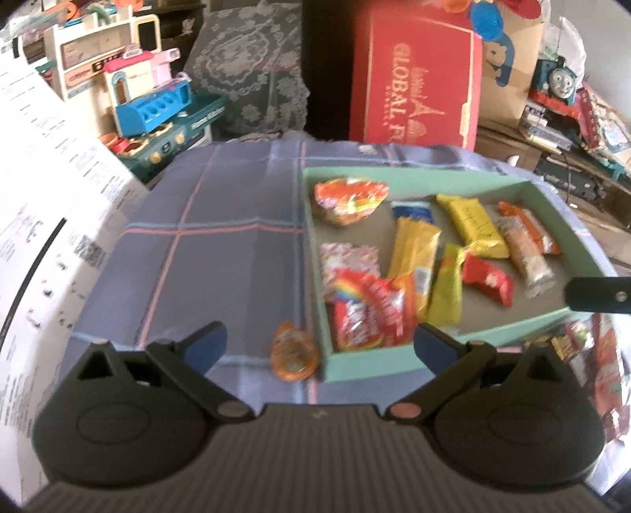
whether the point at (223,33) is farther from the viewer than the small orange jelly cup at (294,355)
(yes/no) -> Yes
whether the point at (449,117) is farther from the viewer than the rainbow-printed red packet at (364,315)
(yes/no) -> Yes
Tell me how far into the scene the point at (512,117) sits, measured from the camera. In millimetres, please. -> 706 millimetres
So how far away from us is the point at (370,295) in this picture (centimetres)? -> 25.4 centimetres
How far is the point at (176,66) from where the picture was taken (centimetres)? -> 91.1 centimetres
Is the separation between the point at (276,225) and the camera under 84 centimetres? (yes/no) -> Yes
